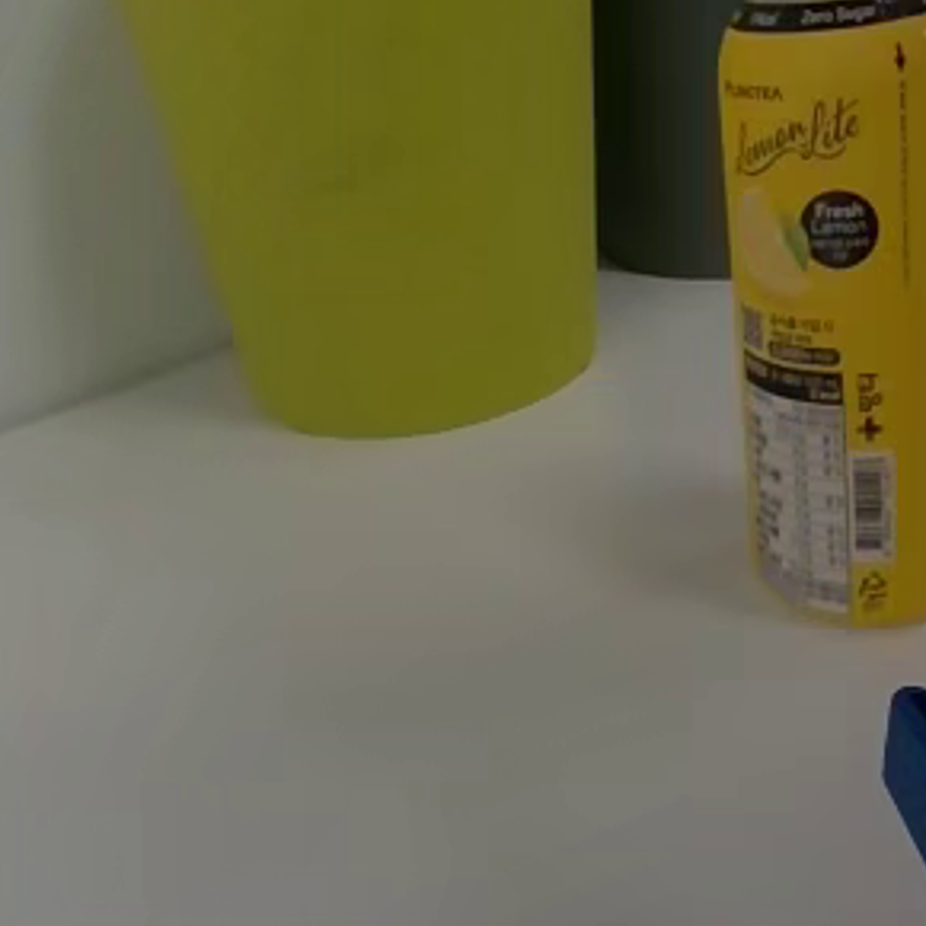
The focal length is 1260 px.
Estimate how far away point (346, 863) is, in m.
0.29
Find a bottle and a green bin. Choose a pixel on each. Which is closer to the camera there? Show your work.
Bottle: at (854, 260), depth: about 30.1 cm
Green bin: at (375, 119), depth: about 44.8 cm
Comparison: 30.1 < 44.8
Closer: bottle
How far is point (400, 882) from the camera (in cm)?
28.5
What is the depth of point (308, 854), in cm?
29.9
